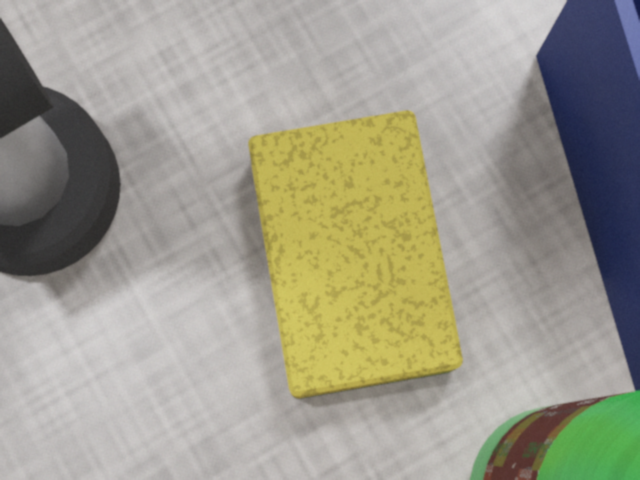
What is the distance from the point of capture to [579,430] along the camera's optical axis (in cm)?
33.3

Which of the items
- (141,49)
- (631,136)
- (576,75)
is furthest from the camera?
(141,49)

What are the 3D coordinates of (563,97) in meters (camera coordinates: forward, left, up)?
(0.507, -0.108, 0.063)

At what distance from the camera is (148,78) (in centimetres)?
53.3

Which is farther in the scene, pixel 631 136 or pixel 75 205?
pixel 75 205

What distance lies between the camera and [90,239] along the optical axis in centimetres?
50.1

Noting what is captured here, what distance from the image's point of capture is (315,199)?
0.49 metres

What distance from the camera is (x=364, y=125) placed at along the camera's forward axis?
49.5 centimetres

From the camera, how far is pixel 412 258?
485 millimetres

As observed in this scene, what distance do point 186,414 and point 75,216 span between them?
0.10 m

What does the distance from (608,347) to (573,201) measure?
68 mm

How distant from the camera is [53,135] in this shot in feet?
1.56

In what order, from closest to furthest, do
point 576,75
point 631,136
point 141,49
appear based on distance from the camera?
point 631,136, point 576,75, point 141,49

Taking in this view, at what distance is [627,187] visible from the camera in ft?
1.48

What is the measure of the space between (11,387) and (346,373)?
0.495ft

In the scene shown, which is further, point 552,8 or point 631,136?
point 552,8

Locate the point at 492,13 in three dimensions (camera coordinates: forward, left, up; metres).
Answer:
(0.539, -0.081, 0.106)

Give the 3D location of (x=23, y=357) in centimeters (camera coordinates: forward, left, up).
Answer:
(51.0, 13.2, -5.2)

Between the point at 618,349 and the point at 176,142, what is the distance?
0.723ft

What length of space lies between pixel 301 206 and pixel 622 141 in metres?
0.14

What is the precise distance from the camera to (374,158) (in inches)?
19.40

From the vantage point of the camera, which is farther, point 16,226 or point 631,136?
point 16,226

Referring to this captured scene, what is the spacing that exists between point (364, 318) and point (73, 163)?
0.460ft
